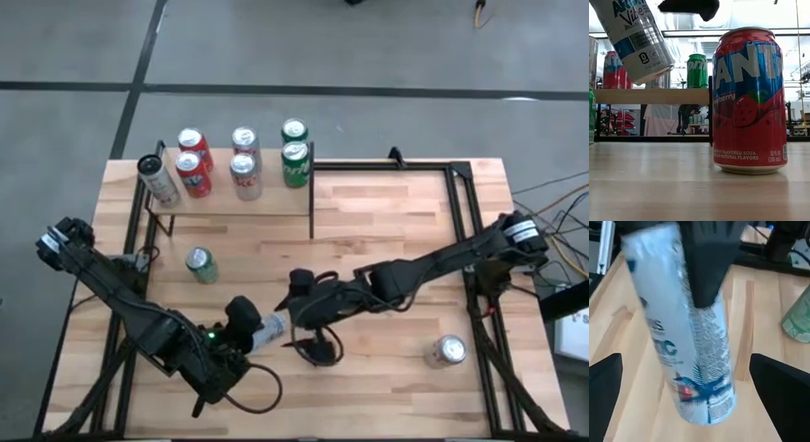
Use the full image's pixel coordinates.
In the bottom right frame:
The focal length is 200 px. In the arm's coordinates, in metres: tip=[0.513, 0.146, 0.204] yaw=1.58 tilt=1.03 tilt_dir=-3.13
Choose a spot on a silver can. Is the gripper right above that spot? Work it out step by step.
Silver can: pixel (688, 337)
Going straight down, the gripper lands at: (686, 398)
Error right in the image ≈ -0.001 m
Error up in the image ≈ 0.022 m
Image right, in the arm's axes = (cos(yaw), sin(yaw)) = (cos(1.58), sin(1.58)) = (-0.009, 1.000)
Image up, in the arm's axes = (-sin(yaw), cos(yaw)) = (-1.000, -0.009)
Move = error right × image right + error up × image up = -0.001 × (-0.009, 1.000) + 0.022 × (-1.000, -0.009) = (-0.022, -0.001) m
New position = tip + move = (0.513, 0.146) + (-0.022, -0.001) = (0.491, 0.145) m
Distance to move = √((-0.022)² + (-0.001)²) = 0.022 m
Lined up (within 0.02 m)? 0.022 ≥ 0.02, so no
